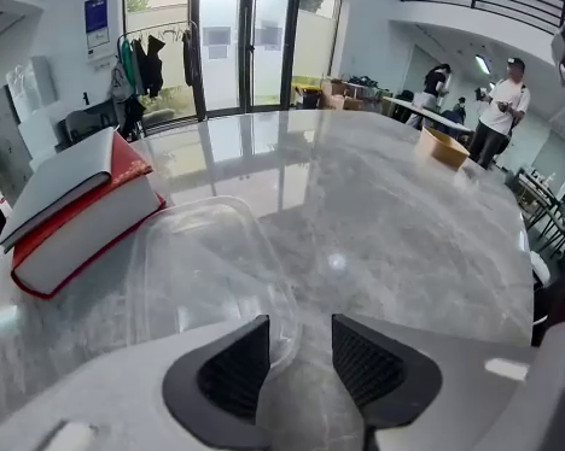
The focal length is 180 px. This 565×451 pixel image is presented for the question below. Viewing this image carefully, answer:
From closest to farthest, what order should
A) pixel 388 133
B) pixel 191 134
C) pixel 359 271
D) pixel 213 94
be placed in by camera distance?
pixel 359 271 → pixel 191 134 → pixel 388 133 → pixel 213 94

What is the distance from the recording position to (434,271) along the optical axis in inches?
5.60

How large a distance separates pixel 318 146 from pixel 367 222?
0.198 meters

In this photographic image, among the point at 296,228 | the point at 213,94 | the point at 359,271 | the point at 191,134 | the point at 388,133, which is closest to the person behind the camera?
the point at 359,271

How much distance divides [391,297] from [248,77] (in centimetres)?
361.3

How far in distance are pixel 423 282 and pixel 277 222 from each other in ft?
0.495

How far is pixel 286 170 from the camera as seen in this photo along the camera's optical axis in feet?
0.814

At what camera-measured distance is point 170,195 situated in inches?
7.87

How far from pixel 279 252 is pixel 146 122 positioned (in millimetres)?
3493

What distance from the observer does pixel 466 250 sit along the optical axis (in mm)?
162

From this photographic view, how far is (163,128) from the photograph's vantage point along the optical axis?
2497 mm

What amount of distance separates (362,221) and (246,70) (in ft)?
11.557

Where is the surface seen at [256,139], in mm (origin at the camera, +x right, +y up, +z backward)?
(-50, 163, -325)

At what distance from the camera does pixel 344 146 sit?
0.331 meters

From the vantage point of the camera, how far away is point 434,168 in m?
0.326

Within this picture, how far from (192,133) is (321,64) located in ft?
13.161

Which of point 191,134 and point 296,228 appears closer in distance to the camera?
point 296,228

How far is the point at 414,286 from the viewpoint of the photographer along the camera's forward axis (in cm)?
13.3

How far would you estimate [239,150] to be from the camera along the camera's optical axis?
288mm

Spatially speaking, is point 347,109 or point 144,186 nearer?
point 144,186

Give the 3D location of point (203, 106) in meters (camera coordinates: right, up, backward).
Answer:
(-1.320, 1.944, -2.588)

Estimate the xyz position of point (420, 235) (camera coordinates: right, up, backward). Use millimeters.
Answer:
(158, -12, -176)

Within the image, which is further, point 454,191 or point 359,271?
point 454,191
